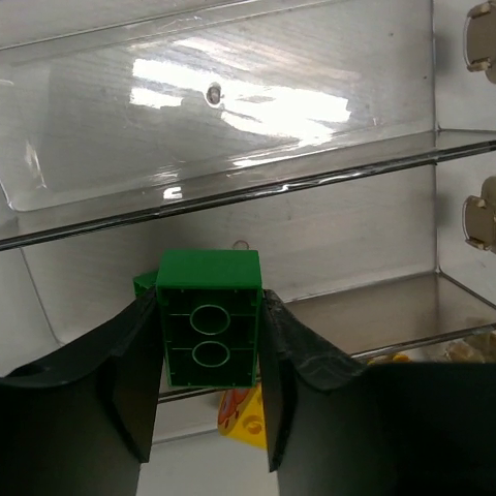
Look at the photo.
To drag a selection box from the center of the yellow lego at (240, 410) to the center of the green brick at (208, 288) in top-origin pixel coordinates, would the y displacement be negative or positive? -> Negative.
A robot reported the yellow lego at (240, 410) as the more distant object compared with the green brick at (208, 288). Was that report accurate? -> Yes.
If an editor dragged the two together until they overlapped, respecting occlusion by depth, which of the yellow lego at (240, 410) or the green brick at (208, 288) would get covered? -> The yellow lego.
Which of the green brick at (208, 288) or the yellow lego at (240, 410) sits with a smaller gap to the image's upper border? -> The green brick.
